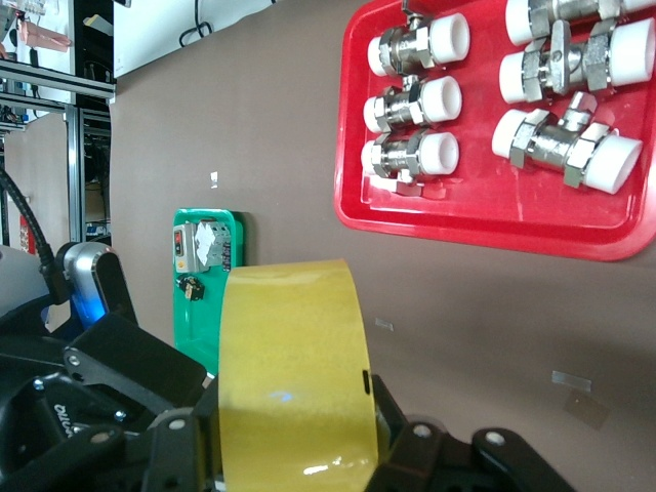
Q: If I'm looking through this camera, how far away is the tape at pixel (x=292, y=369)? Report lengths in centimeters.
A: 13.0 centimeters from the camera.
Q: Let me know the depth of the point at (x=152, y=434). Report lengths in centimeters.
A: Depth: 11.0 centimeters.
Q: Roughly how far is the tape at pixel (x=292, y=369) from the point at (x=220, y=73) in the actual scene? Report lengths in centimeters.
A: That's roughly 76.0 centimeters.
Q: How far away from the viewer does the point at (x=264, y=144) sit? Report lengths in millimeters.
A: Roughly 667 millimeters from the viewpoint.
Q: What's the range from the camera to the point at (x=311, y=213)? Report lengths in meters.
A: Somewhere near 0.590 meters.
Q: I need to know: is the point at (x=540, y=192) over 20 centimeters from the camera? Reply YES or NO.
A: YES.
